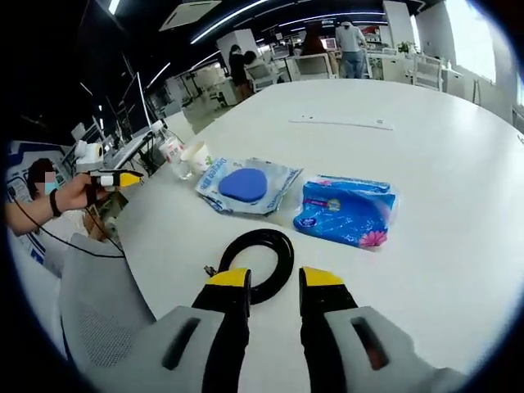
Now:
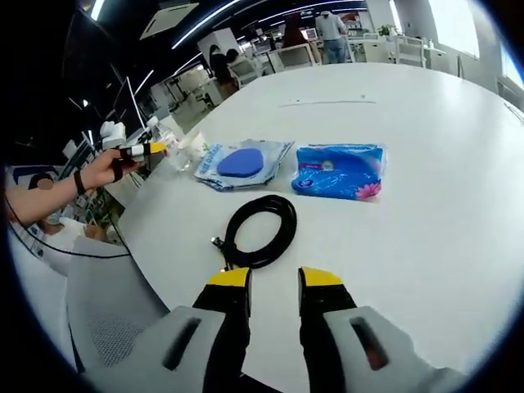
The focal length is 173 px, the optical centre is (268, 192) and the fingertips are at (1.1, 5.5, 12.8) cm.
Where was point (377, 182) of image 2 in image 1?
[383, 230]
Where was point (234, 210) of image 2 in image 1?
[231, 238]
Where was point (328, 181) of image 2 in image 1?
[332, 222]
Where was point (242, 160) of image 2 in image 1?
[245, 181]
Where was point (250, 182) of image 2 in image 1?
[250, 209]
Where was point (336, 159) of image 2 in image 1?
[344, 199]
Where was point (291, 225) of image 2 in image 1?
[288, 265]
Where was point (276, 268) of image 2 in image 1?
[271, 304]
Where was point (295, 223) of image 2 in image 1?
[292, 263]
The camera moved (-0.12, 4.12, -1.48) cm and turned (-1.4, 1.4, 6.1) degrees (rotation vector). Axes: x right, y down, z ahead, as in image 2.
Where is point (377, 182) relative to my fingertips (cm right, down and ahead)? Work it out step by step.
In image 1: (383, 230)
Lens distortion: too large to triangulate
Depth by eye ≈ 19.2 cm
Right of the camera ≈ 14.1 cm
Down from the camera ≈ -1.3 cm
From the fingertips = (right, down, depth) - fingertips = (14.1, -1.3, 19.2) - (1.1, 5.5, 12.8) = (13.0, -6.8, 6.4) cm
Between the fingers? no
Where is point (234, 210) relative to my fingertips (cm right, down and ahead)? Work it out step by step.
In image 1: (231, 238)
Lens distortion: small
Corrected for the turn = (231, 238) rotated by (1.4, -1.4, -6.1) degrees = (232, 238)
Shift in y = 238 - 210 = 28 px
Pixels from centre = 238 - 192 = 46 px
Depth = (focal length * move down - pixels from centre * move ahead) / shift = (173 * 4.12 - 46 * (-1.48)) / 28 = (712.76 - (-68.08)) / 28 = 780.84 / 28 = 27.9 cm
Right of the camera = (x - centre x) * depth / focal length = (234 - 268) * 27.9 / 173 = -5.5 cm
Down from the camera = (y - centre y) * depth / focal length = (210 - 192) * 27.9 / 173 = 2.9 cm
From the fingertips = (right, down, depth) - fingertips = (-5.5, 2.9, 27.9) - (1.1, 5.5, 12.8) = (-6.6, -2.6, 15.1) cm
Between the fingers? no
